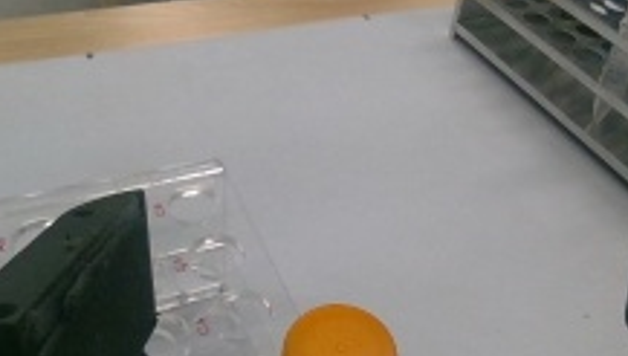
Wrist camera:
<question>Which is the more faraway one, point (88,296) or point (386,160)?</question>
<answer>Point (386,160).</answer>
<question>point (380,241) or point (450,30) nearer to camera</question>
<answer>Point (380,241).</answer>
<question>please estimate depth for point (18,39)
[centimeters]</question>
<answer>About 45.3cm.</answer>
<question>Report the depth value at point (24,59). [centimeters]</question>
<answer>About 43.3cm.</answer>
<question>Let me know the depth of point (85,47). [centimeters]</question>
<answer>About 45.1cm.</answer>
